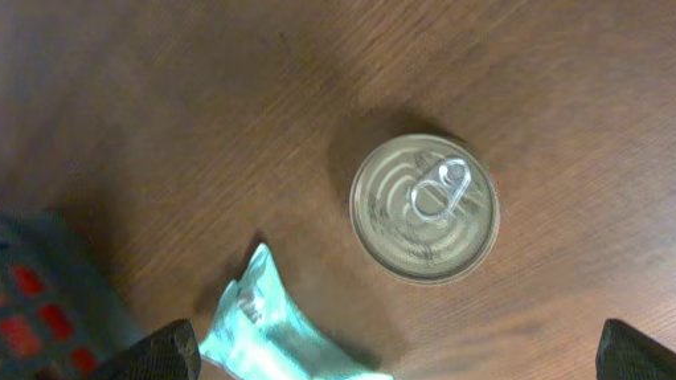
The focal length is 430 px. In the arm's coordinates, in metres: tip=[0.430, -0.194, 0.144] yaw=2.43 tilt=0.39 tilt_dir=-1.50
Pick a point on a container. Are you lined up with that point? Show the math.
Container: pixel (423, 200)
Where the gripper would land: (470, 218)
Gap right in the picture ≈ -0.023 m
Gap up in the picture ≈ 0.008 m
Picture right, in the arm's axes = (cos(yaw), sin(yaw)) = (cos(2.43), sin(2.43)) = (-0.757, 0.653)
Picture up, in the arm's axes = (-sin(yaw), cos(yaw)) = (-0.653, -0.757)
Move = gap right × picture right + gap up × picture up = -0.023 × (-0.757, 0.653) + 0.008 × (-0.653, -0.757) = (0.012, -0.021) m
Target = tip + move = (0.430, -0.194) + (0.012, -0.021) = (0.442, -0.215) m
Length of the move = √(0.012² + (-0.021)²) = 0.024 m
Lined up (within 0.02 m)? 0.024 ≥ 0.02, so no
